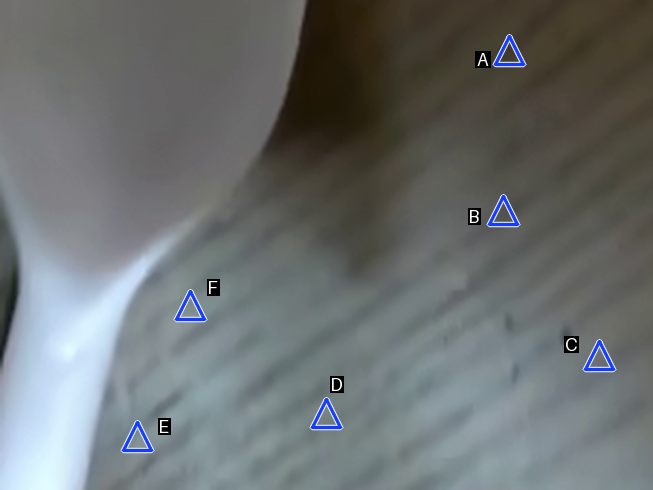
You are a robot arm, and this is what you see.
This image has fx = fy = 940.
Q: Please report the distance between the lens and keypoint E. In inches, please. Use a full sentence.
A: Looking through the camera, keypoint E is about 4.9 inches away.
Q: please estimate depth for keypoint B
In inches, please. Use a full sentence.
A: The distance between the lens and keypoint B is 4.7 inches.
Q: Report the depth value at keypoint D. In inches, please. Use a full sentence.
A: Keypoint D lies at roughly 5.0 inches from the camera.
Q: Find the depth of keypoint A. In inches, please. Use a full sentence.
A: The camera sees keypoint A at a depth of 4.3 inches.
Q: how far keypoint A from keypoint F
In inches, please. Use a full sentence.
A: In the real scene, keypoint A and keypoint F are separated by 1.9 inches, point to point.
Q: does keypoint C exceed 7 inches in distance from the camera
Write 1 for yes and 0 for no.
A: 0
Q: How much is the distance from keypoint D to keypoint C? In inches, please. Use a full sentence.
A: The actual distance between keypoint D and keypoint C is close to 1.5 inches.
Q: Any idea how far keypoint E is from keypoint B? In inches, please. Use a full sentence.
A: The segment joining keypoint E and keypoint B has a length of 2.2 inches.
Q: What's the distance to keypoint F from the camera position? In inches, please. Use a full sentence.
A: Measured from the camera, keypoint F is 4.6 inches away.
